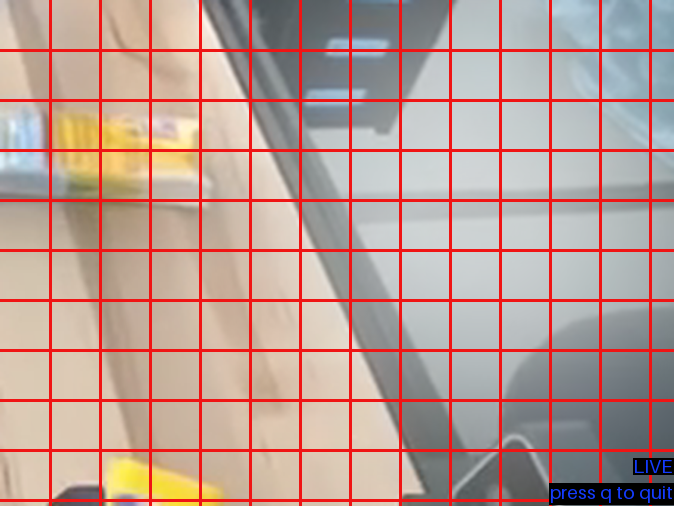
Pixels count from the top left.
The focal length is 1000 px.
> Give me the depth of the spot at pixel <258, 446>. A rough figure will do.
0.32 m.
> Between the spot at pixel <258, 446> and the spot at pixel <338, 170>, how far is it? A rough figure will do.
1.50 m.
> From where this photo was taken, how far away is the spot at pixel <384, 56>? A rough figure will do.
0.72 m.
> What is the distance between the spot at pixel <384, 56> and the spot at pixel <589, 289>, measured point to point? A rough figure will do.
1.18 m.
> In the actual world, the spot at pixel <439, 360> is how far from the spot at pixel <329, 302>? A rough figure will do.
1.21 m.
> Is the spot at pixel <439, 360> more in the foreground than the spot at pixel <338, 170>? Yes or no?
Yes.
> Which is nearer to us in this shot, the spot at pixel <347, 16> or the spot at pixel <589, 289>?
The spot at pixel <347, 16>.
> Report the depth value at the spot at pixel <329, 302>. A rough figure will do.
0.38 m.
